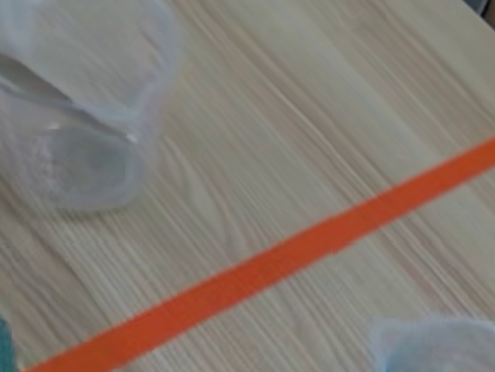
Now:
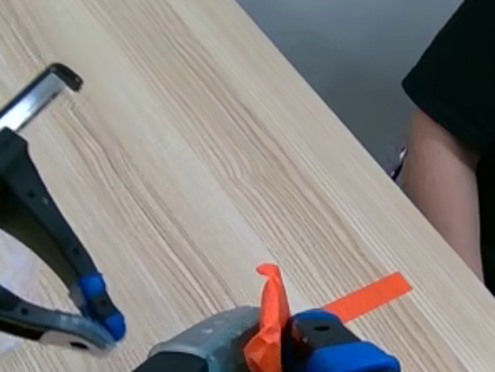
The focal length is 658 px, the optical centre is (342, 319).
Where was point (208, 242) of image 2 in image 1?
[323, 90]
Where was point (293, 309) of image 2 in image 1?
[424, 159]
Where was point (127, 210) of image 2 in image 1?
[232, 56]
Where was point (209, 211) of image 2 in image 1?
[318, 60]
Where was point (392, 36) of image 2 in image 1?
out of view
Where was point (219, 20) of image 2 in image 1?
out of view
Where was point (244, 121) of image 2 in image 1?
out of view
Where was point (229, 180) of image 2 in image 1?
[333, 28]
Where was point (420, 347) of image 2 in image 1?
out of view
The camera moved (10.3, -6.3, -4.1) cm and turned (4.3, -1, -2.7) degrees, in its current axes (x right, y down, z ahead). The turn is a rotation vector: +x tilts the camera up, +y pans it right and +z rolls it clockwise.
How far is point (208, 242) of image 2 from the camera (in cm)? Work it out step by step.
Match in image 1: (323, 90)
Lens distortion: small
Without the rotation = (323, 90) rotated by (-4.3, 1, 2.7) degrees = (344, 144)
Shift in x = 344 - 208 = 136 px
Pixels from centre = 344 - 342 = 2 px
Depth = (focal length · move right - pixels from centre · move ahead) / shift = (658 · 10.3 - 2 · (-4.1)) / 136 = (6777.4 - (-8.2)) / 136 = 6785.6 / 136 = 49.9 cm
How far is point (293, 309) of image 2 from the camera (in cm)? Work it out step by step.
Match in image 1: (424, 159)
Lens distortion: small
Without the rotation = (424, 159) rotated by (-4.3, 1, 2.7) degrees = (441, 214)
Shift in x = 441 - 293 = 148 px
Pixels from centre = 441 - 342 = 99 px
Depth = (focal length · move right - pixels from centre · move ahead) / shift = (658 · 10.3 - 99 · (-4.1)) / 148 = (6777.4 - (-405.9)) / 148 = 7183.3 / 148 = 48.5 cm
